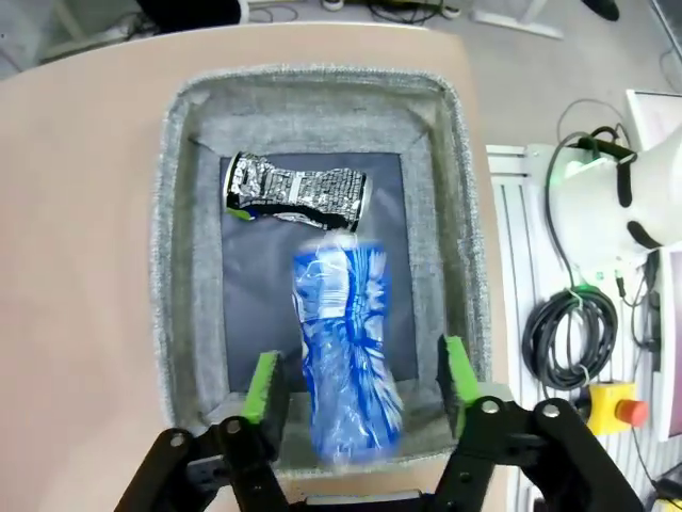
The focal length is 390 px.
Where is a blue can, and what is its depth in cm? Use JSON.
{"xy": [342, 277], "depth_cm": 19.6}
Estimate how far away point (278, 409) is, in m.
0.120
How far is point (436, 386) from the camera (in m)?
0.312
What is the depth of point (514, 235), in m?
0.497
